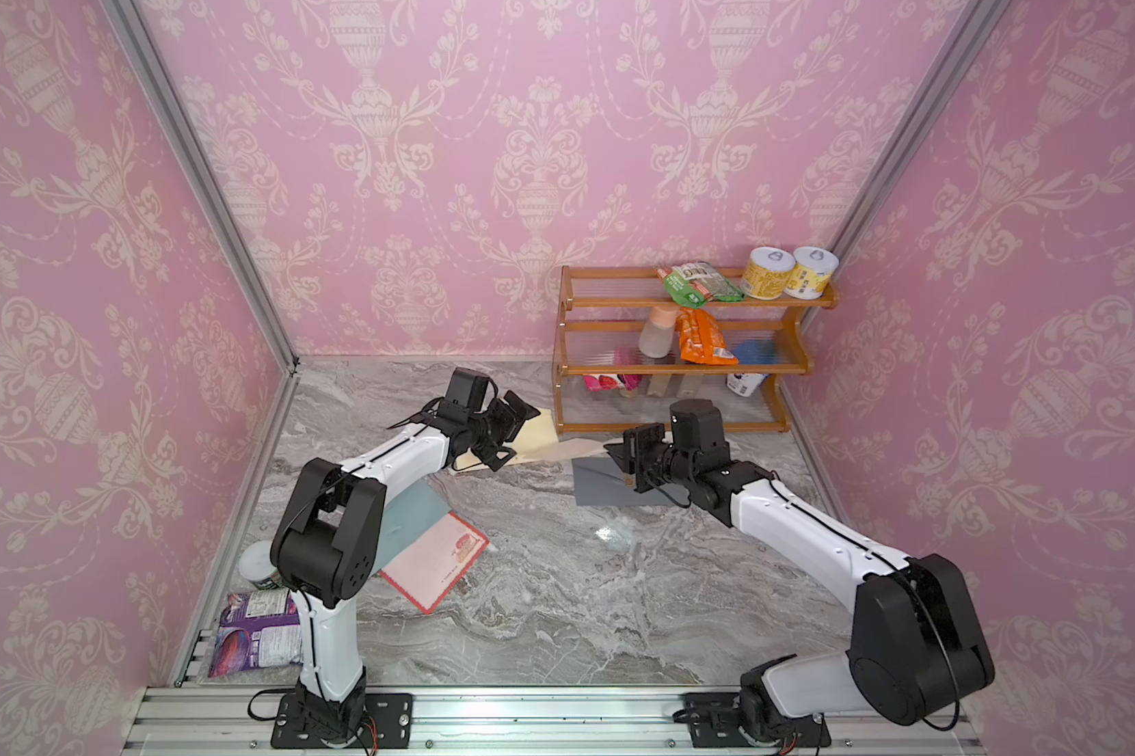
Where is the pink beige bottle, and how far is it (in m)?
(656, 338), 1.000 m
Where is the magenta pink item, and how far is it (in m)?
(592, 381), 1.106 m
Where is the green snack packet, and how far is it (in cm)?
(695, 283), 89.2 cm
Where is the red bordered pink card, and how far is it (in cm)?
(449, 548), 93.0 cm
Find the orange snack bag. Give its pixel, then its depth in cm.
(701, 340), 100.2 cm
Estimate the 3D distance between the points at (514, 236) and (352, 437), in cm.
53.8
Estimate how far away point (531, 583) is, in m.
0.89
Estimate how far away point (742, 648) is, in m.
0.82
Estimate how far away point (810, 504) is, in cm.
98.4
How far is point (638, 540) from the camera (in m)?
0.94
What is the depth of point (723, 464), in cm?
68.6
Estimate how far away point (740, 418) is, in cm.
113.3
